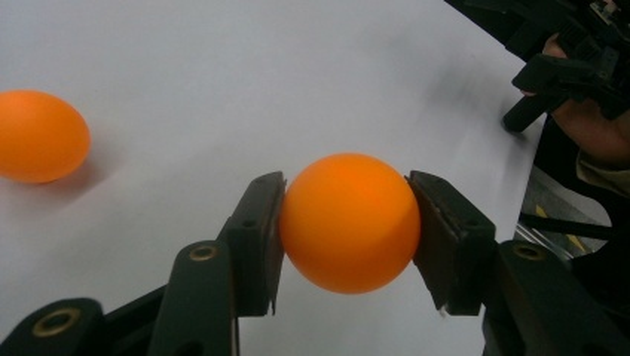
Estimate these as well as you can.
Please report the distance between the lens and the held ball at (349, 223).
[A] 3 inches
[B] 6 inches
Answer: [A] 3 inches
Please report the distance between the lens and the loose ball at (40, 135).
[A] 5 inches
[B] 9 inches
Answer: [A] 5 inches
Please report the distance between the lens and pixel (511, 88).
[A] 8 inches
[B] 15 inches
Answer: [B] 15 inches
Please report the distance between the lens and pixel (367, 215).
[A] 1 inch
[B] 5 inches
[C] 3 inches
[D] 11 inches
Answer: [C] 3 inches
Please report the distance between the lens and pixel (565, 24).
[A] 31 inches
[B] 10 inches
[C] 17 inches
Answer: [B] 10 inches
Please report the distance between the lens and pixel (251, 306).
[A] 3 inches
[B] 2 inches
[C] 5 inches
Answer: [A] 3 inches
